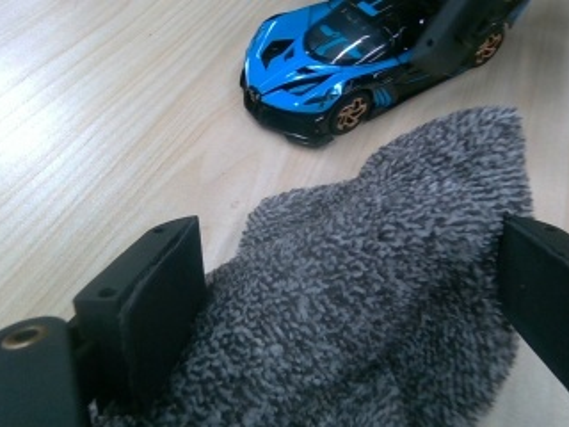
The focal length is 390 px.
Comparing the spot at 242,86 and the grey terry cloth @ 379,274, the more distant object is the spot at 242,86.
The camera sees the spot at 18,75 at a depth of 20.9 cm.
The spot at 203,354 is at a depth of 8.4 cm.
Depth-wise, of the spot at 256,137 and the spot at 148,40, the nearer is the spot at 256,137.
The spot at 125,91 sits 20.0 cm from the camera.
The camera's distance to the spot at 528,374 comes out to 12.0 cm.
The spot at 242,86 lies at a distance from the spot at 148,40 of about 8.0 cm.
